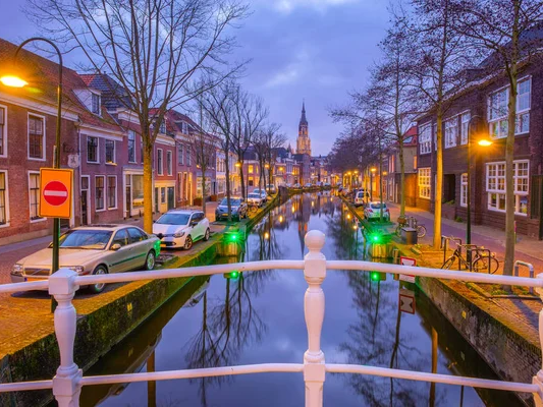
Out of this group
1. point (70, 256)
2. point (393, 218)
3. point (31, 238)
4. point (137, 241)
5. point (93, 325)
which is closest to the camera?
point (93, 325)

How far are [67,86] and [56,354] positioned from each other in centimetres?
2076

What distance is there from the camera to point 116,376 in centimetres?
245

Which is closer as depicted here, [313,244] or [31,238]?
[313,244]

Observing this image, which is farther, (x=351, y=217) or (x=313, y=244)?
(x=351, y=217)

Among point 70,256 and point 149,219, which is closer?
point 70,256

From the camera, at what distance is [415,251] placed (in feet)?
47.9

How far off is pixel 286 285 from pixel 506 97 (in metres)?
15.4

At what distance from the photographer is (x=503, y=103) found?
20.8 metres

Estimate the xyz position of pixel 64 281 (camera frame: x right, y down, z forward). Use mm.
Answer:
(-1201, 453, 2359)

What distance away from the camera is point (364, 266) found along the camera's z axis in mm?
2489

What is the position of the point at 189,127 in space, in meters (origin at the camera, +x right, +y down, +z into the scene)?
(-8.14, -7.59, 40.27)

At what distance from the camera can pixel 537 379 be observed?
2.39m

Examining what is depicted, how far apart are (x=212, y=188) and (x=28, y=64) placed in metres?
30.6

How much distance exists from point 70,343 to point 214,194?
4556 centimetres

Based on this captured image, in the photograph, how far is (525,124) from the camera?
60.5ft

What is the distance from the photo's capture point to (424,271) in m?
2.41

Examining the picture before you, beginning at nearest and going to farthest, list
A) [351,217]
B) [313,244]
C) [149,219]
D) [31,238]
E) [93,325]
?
1. [313,244]
2. [93,325]
3. [149,219]
4. [31,238]
5. [351,217]

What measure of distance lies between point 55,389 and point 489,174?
23983 millimetres

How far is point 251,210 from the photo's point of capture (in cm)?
3587

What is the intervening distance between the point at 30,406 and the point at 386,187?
161ft

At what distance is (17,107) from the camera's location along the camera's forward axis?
1708cm

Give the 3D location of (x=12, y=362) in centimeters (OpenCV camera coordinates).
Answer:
(-348, 214, 547)
